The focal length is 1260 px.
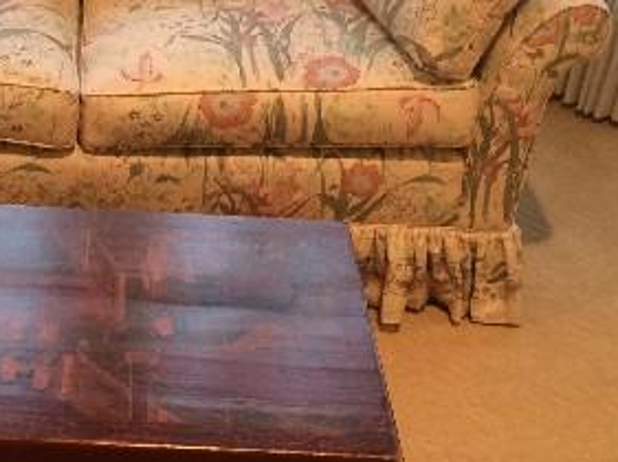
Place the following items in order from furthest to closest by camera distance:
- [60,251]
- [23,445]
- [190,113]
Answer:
[190,113]
[60,251]
[23,445]

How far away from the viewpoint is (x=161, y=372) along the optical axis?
1282 mm

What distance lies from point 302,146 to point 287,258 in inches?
22.3

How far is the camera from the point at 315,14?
2.17 m

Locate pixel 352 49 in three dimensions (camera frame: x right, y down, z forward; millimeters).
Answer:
(70, -295, 2066)

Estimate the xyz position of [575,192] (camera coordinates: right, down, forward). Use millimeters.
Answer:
(541, -81, 2700)

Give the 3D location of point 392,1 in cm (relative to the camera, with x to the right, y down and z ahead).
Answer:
(13, -38, 209)

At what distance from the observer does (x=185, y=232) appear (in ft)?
5.02

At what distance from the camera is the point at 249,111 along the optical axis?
6.49 ft

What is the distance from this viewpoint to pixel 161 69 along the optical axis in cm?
197

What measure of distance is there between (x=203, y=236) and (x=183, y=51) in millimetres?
571

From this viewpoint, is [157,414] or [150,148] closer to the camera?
[157,414]

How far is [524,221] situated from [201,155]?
813mm

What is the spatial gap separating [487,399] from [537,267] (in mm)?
433

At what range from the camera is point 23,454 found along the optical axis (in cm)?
118

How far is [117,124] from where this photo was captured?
1.95 meters

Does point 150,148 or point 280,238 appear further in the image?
point 150,148

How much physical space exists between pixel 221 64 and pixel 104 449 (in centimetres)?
94

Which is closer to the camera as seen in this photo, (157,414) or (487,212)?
(157,414)

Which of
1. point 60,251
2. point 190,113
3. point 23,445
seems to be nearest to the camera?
point 23,445

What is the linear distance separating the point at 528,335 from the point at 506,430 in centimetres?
27

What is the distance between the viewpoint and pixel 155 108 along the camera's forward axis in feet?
6.39

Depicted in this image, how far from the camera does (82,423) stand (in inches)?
47.2
